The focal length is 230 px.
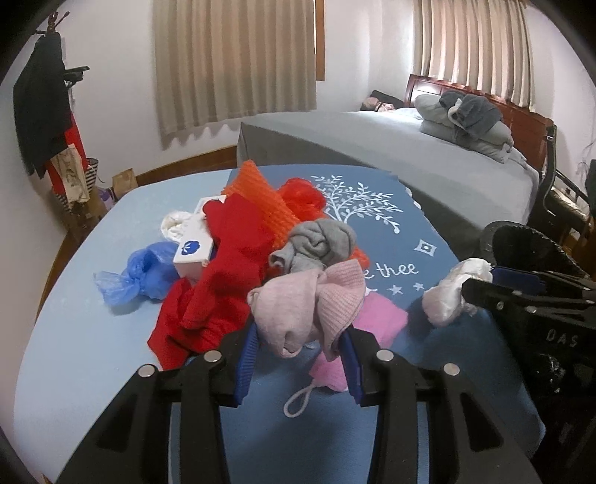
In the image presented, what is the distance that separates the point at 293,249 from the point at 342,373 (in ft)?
0.334

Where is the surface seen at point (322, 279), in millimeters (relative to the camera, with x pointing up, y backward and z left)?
(-13, -113, -12)

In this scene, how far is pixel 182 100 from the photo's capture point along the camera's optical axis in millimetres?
1366

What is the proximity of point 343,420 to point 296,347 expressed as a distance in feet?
0.241

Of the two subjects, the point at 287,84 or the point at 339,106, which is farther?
the point at 339,106

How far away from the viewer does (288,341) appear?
0.100m

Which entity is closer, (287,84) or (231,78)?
(231,78)

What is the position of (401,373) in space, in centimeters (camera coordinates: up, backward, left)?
(-4.1, -6.4, -3.5)

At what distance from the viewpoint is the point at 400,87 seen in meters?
2.066

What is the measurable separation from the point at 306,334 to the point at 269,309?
0.067 feet

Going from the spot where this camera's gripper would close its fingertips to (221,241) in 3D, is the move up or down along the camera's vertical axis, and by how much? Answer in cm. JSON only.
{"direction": "up", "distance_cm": 4.4}

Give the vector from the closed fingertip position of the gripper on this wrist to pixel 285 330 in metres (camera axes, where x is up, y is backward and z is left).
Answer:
(0.001, 0.033, 0.005)

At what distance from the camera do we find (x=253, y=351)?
91 mm

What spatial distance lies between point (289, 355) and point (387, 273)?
15.6 centimetres

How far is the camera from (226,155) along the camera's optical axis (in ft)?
6.371

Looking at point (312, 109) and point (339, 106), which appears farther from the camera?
point (339, 106)

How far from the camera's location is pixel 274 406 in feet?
0.418

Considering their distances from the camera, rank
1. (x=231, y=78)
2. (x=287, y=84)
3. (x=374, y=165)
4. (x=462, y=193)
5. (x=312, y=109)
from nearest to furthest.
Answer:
1. (x=462, y=193)
2. (x=374, y=165)
3. (x=231, y=78)
4. (x=287, y=84)
5. (x=312, y=109)

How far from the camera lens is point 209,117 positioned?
1.624 meters

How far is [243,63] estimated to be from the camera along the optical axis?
1.429 m

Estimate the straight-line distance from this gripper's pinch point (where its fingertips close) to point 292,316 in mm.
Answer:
32

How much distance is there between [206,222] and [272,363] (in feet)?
0.440

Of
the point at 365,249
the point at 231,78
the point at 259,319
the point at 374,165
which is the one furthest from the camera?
the point at 231,78

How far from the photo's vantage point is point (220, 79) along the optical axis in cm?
142.9

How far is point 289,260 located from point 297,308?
79mm

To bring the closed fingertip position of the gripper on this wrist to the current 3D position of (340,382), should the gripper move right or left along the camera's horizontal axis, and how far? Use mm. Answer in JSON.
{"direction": "right", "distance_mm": 28}

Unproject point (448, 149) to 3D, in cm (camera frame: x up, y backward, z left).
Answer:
(54.0, -90.7, -78.1)
